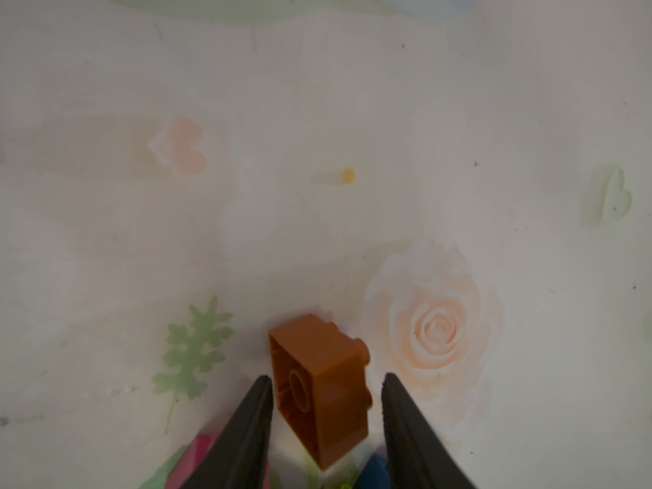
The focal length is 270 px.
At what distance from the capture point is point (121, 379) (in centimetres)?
9.6

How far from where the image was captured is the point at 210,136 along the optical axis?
0.096 metres

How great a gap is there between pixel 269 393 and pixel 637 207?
0.265 m

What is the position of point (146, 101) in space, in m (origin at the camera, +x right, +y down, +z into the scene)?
(-0.059, -0.044, 0.089)

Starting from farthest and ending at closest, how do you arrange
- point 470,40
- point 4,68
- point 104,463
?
point 470,40 → point 104,463 → point 4,68

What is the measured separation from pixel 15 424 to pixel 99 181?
0.075 metres

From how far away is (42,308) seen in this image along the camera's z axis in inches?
3.39

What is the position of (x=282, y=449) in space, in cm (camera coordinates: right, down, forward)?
(-1.9, 8.2, 12.0)

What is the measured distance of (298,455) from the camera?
0.123 metres

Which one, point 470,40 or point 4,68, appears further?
point 470,40

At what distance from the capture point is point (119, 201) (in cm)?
9.0

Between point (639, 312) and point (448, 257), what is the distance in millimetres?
192

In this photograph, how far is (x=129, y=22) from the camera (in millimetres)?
84

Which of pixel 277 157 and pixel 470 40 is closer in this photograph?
pixel 277 157

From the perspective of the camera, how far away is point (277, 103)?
4.00 inches

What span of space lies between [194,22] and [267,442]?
5.19 inches

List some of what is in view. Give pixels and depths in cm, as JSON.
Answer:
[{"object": "small orange brick", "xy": [318, 359], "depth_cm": 8.5}]

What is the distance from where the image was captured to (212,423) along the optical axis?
0.359 feet
